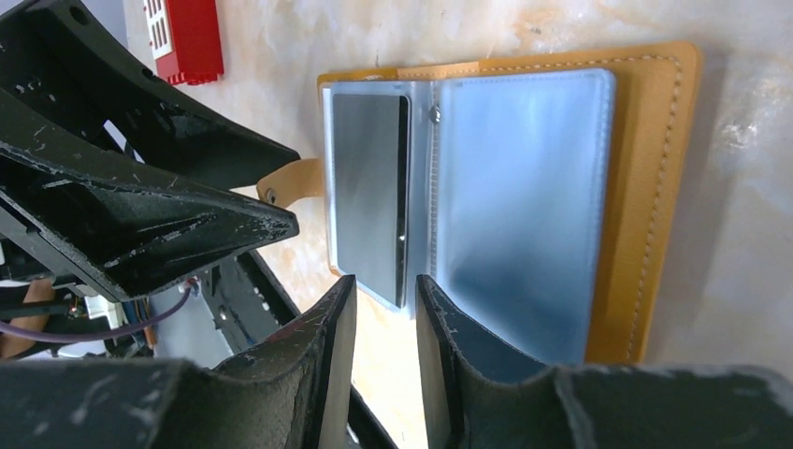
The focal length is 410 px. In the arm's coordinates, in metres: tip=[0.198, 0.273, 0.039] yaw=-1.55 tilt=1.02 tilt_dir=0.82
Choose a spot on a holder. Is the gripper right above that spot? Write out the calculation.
Holder: at (650, 187)
Where the gripper would land: (413, 274)
Gap right in the image: about 0.076 m
Gap up in the image: about 0.041 m
Image right, in the arm's axes = (cos(yaw), sin(yaw)) = (cos(-1.55), sin(-1.55)) = (0.021, -1.000)
Image up, in the arm's axes = (-sin(yaw), cos(yaw)) = (1.000, 0.021)
Move = gap right * image right + gap up * image up = 0.076 * (0.021, -1.000) + 0.041 * (1.000, 0.021) = (0.043, -0.075) m
Goal = tip + move = (0.198, 0.273) + (0.043, -0.075) = (0.241, 0.198) m
Length of the move = sqrt(0.043^2 + (-0.075)^2) = 0.086 m
Lined up (within 0.02 m)? 0.086 >= 0.02, so no
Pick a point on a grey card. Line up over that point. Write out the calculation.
Grey card: at (368, 196)
Where the gripper would land: (413, 274)
Gap right in the image: about -0.026 m
Gap up in the image: about 0.028 m
Image right, in the arm's axes = (cos(yaw), sin(yaw)) = (cos(-1.55), sin(-1.55)) = (0.021, -1.000)
Image up, in the arm's axes = (-sin(yaw), cos(yaw)) = (1.000, 0.021)
Move = gap right * image right + gap up * image up = -0.026 * (0.021, -1.000) + 0.028 * (1.000, 0.021) = (0.027, 0.027) m
Goal = tip + move = (0.198, 0.273) + (0.027, 0.027) = (0.225, 0.300) m
Length of the move = sqrt(0.027^2 + 0.027^2) = 0.038 m
Lined up before the move (within 0.02 m)? 0.038 >= 0.02, so no
